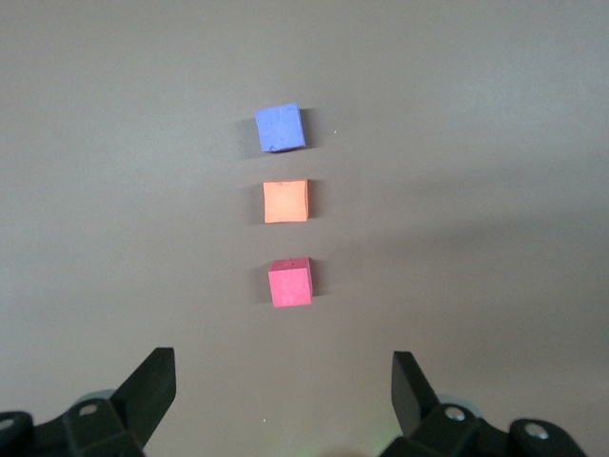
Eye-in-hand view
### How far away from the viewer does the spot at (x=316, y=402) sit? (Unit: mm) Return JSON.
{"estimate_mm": 669}

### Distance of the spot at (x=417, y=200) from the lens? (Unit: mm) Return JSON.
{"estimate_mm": 591}

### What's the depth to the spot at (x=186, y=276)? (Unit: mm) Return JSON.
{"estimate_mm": 634}

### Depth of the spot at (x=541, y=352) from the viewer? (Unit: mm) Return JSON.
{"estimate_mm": 631}

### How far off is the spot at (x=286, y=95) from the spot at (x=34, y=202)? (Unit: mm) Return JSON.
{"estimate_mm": 462}

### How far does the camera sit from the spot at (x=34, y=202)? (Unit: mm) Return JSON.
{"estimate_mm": 619}

